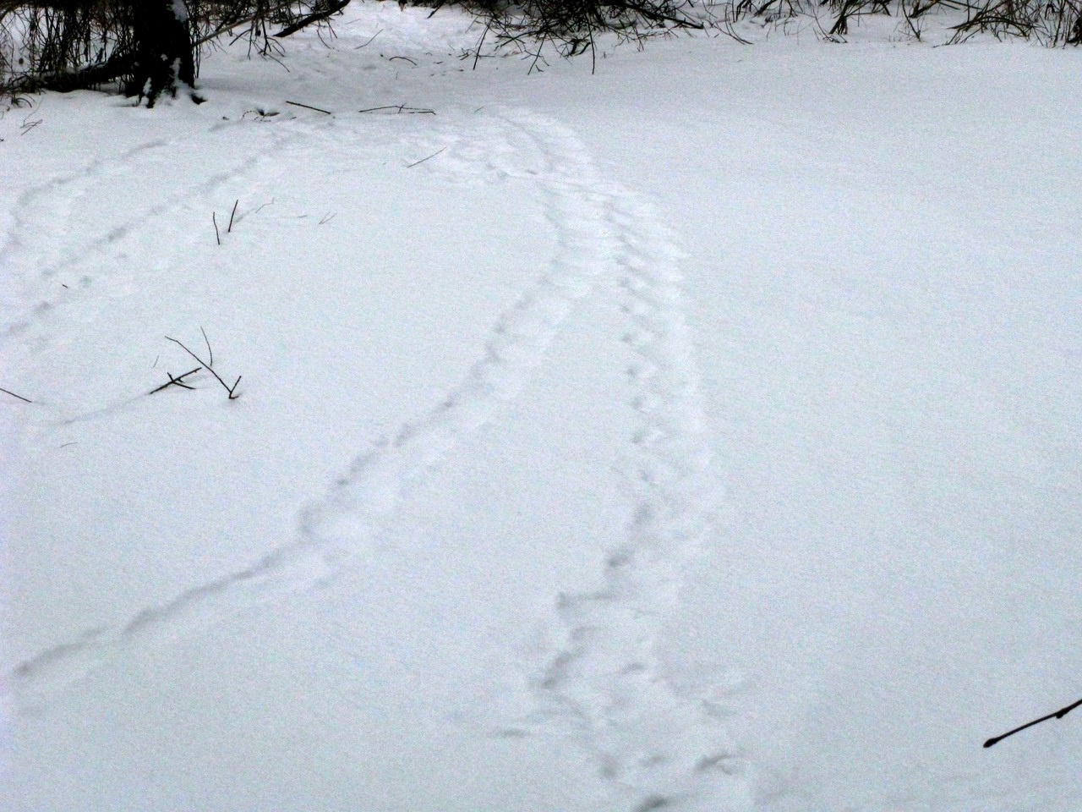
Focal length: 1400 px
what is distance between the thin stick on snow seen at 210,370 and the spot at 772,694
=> They're about 2.16 m apart.
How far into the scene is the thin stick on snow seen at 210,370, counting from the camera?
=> It's roughly 4.56 m from the lens.
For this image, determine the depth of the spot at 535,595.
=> 3.68 m.
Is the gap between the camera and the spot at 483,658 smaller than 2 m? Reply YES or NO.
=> NO
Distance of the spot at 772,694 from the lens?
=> It's 3.40 m away.
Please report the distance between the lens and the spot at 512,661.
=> 3.51 m from the camera.
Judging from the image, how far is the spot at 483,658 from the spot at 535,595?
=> Somewhere around 0.25 m.
